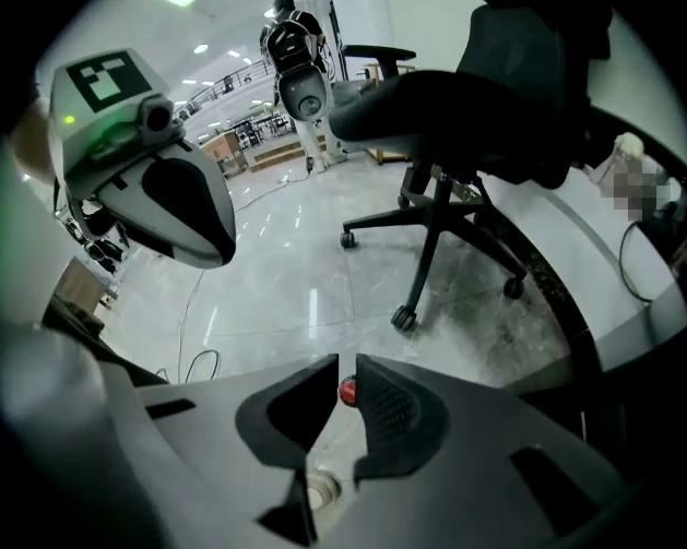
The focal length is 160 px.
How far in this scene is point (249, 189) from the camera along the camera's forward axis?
5.059 ft

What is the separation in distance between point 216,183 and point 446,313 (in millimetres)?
555

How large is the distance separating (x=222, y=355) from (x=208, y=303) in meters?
0.291

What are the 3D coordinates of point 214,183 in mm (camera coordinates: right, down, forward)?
(-107, -76, 108)

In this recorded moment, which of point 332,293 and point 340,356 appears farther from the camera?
point 332,293

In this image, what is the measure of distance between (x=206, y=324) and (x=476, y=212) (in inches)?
48.21

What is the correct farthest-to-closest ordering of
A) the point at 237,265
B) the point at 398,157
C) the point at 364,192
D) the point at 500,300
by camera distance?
the point at 398,157 → the point at 364,192 → the point at 237,265 → the point at 500,300

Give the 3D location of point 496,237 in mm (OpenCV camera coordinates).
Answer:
(672, -166, 563)

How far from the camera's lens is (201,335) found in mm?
529

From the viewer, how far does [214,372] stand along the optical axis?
0.431 m

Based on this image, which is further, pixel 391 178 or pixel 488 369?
pixel 391 178

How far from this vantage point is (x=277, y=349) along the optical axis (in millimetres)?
458

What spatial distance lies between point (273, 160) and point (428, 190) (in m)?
2.261

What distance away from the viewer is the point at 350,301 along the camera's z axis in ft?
1.699

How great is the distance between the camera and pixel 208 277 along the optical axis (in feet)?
2.433

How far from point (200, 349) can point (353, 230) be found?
0.810 metres

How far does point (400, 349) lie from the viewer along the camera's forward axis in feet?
1.315

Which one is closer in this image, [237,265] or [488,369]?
[488,369]

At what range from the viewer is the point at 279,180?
1486 mm

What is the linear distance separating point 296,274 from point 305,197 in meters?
0.701

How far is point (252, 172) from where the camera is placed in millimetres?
2103

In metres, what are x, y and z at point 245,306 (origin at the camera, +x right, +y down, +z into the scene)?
(-0.381, 0.122, 0.583)

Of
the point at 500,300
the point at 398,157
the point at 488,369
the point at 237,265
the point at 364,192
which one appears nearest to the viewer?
the point at 488,369
